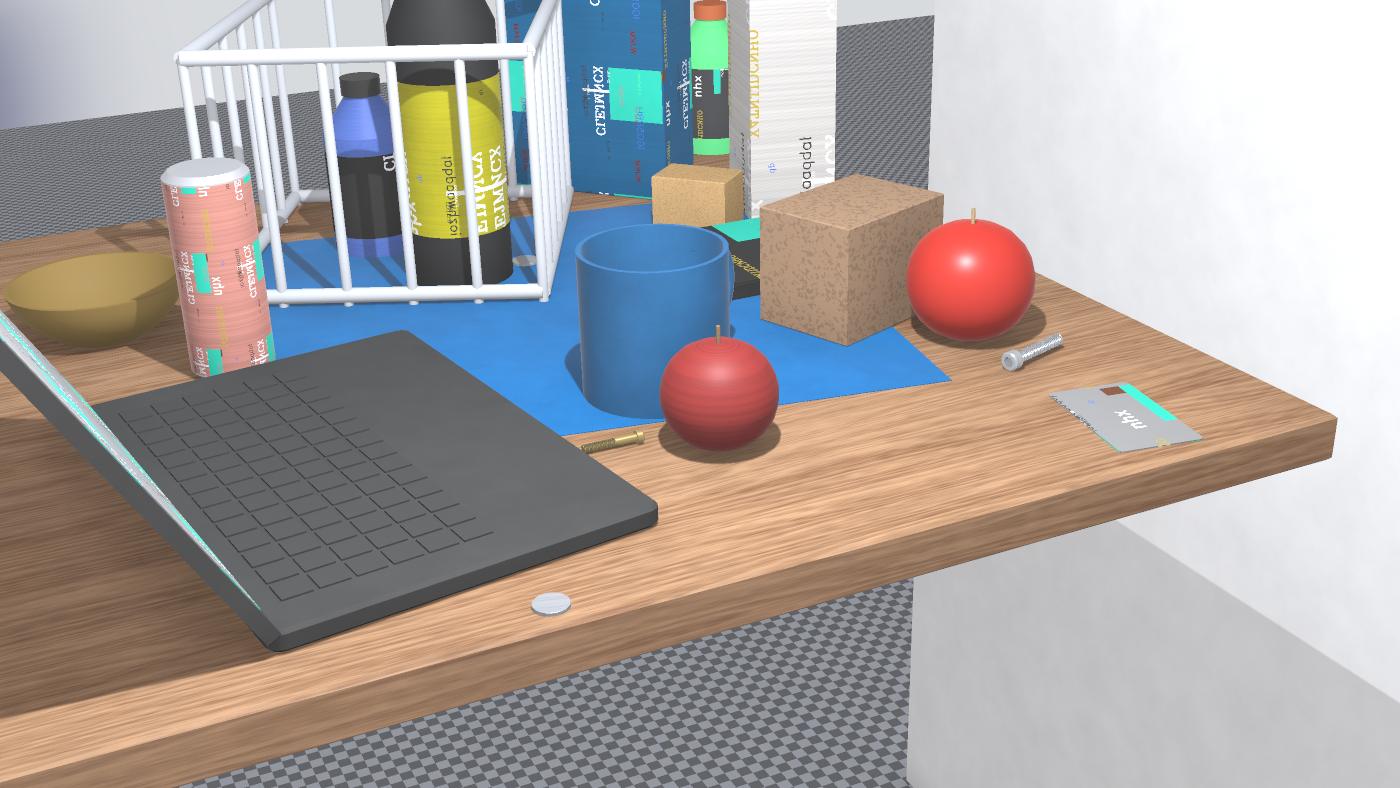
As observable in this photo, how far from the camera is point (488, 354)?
3.461ft

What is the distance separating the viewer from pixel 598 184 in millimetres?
1376

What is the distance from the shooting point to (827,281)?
1.047 m

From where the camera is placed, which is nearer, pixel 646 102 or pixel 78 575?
pixel 78 575

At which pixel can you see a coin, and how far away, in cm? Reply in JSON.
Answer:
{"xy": [551, 604], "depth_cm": 76.4}

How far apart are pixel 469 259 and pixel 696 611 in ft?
1.503

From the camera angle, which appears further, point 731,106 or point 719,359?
point 731,106

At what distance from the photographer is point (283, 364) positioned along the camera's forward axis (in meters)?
1.016

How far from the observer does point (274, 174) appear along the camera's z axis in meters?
1.307

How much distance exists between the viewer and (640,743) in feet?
6.851

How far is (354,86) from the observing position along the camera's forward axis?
120.3 centimetres

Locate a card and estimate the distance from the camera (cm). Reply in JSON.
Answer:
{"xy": [1125, 417], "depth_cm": 94.4}

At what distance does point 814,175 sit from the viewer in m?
1.294

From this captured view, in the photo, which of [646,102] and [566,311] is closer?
[566,311]

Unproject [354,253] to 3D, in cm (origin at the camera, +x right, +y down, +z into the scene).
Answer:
(-26.6, -10.8, 124.0)

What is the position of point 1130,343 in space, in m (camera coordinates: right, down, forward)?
(0.281, -0.033, 1.049)

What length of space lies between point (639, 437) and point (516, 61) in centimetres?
54.8

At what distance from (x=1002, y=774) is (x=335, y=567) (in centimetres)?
119.0

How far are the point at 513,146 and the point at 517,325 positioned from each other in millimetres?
298
